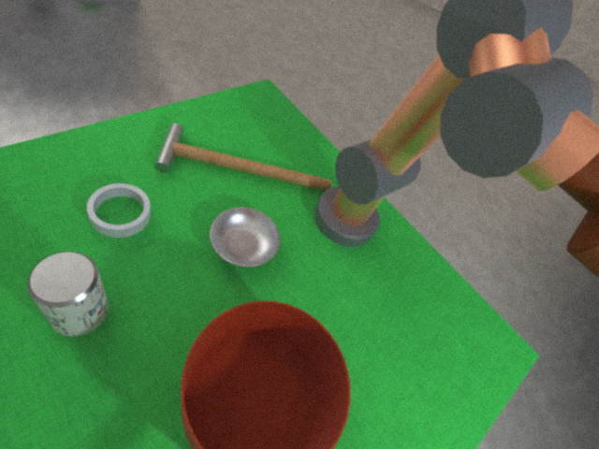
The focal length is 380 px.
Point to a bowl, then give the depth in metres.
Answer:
(244, 237), 0.681 metres

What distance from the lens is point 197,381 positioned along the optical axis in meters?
0.53

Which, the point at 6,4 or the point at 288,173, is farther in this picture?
the point at 6,4

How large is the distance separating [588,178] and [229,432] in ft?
1.65

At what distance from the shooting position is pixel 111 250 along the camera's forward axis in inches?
23.84

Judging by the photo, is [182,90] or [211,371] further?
[182,90]

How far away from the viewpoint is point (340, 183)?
0.66 metres

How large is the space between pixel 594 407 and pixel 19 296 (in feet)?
5.98

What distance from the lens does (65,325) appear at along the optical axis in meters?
0.48

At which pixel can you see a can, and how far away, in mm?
(69, 293), 447 mm

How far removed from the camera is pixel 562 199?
6.975 feet

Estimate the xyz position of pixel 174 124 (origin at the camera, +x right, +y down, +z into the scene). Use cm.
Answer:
(-24.7, -19.7, 75.9)

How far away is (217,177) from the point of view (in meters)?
0.75

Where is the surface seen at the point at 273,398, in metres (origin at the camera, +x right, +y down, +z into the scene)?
(-0.036, 0.247, 0.542)

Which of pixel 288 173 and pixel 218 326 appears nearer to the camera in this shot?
pixel 218 326

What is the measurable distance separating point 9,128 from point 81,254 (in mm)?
1298

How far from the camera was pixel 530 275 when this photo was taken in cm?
172.1

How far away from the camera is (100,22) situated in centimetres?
191.1

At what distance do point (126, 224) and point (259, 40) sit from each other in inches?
75.56

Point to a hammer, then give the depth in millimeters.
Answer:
(229, 162), 748 millimeters
